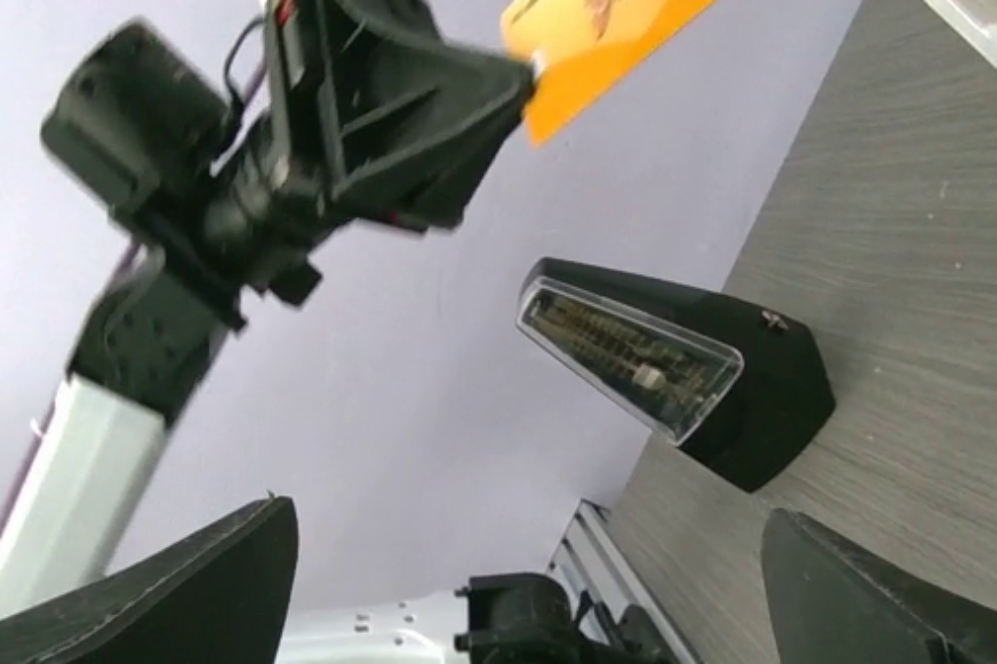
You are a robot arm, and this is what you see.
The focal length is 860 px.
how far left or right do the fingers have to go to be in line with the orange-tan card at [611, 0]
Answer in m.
0.025 meters to the right, roughly.
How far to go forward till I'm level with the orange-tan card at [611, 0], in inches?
I'd say 7.2 inches.
